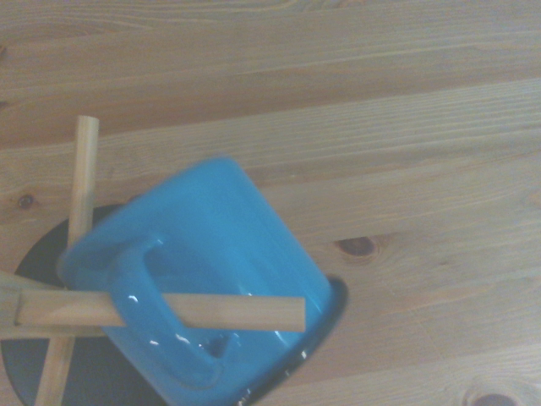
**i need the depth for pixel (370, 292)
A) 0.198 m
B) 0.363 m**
B

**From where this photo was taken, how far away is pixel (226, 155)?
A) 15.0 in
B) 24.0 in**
A

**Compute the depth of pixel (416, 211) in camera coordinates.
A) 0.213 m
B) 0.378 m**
B

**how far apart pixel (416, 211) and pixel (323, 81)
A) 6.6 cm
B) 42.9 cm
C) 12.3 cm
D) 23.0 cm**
C

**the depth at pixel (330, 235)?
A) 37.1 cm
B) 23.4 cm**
A

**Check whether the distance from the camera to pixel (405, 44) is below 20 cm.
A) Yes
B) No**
B

